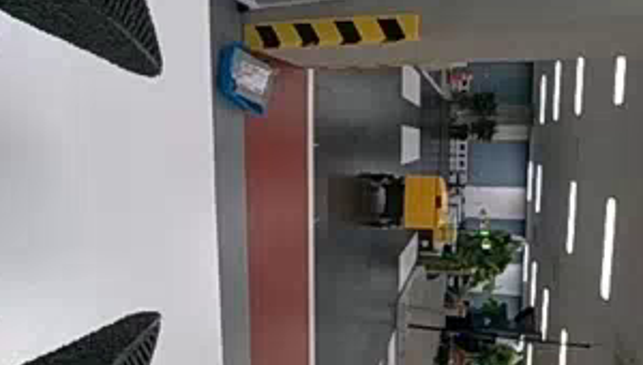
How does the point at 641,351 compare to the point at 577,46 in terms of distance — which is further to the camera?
the point at 641,351

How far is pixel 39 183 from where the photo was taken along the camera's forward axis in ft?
0.97

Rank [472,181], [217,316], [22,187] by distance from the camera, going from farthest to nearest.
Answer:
[472,181]
[217,316]
[22,187]

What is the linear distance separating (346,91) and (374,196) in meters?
1.43

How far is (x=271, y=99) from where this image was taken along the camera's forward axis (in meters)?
2.58

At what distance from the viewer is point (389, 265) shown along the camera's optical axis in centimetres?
596.8

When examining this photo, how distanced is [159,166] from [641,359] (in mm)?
5437

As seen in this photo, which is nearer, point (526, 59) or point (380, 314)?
point (526, 59)

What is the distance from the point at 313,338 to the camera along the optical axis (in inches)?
132.93

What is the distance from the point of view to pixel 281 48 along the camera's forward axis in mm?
2181

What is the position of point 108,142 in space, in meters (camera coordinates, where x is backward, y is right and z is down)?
(-0.346, -0.155, -0.029)

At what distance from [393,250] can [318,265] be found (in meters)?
3.02

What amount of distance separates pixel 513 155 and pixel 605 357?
8234mm

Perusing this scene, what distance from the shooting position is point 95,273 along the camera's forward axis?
1.116 feet

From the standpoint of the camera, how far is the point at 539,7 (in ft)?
5.73

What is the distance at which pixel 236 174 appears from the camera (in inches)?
85.91

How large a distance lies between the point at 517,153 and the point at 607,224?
774.5cm

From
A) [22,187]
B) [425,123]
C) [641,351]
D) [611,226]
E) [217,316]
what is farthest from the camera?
[425,123]

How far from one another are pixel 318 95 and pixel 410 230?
4.77 m

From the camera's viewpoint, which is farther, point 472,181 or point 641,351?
point 472,181

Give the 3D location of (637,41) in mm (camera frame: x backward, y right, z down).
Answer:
(-1997, 1412, -628)

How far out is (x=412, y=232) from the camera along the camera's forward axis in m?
7.94

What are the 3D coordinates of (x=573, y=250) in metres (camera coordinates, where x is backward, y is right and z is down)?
(-7.655, 4.308, 1.154)
